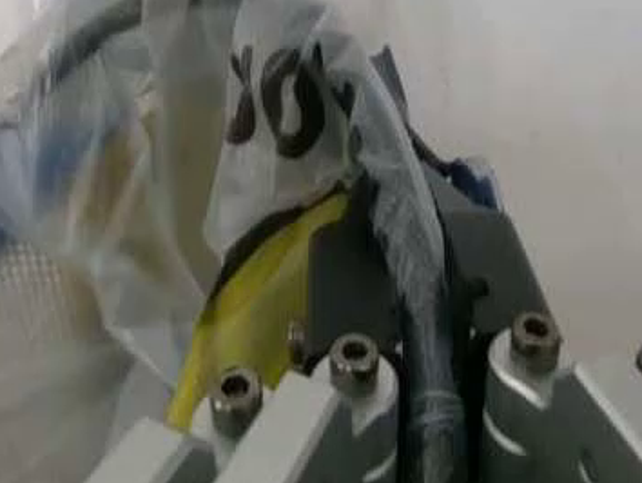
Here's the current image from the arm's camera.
**Question:** Is point x=320, y=262 or point x=316, y=120 the nearer one?
**Answer:** point x=320, y=262

**Question:** Give the depth of point x=31, y=82 relative to the camera. A rough figure will do.
**Answer:** 18 cm

**Question:** What depth would a depth sensor at the camera report for point x=434, y=420? A rough figure will do.
**Answer:** 10 cm

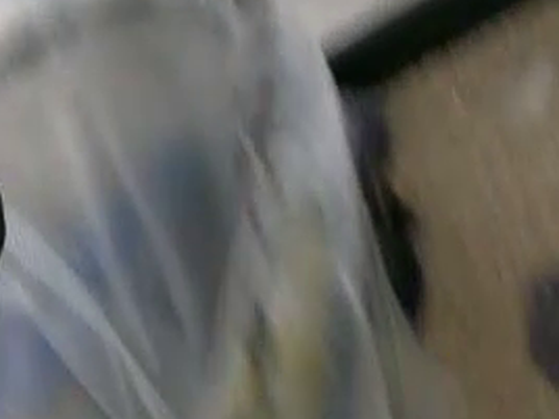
**Question:** Give the depth of point x=411, y=94 relative to the camera. A rough figure will do.
**Answer:** 48 cm

**Question:** What depth would a depth sensor at the camera report for point x=539, y=109? A rough figure will do.
**Answer:** 42 cm

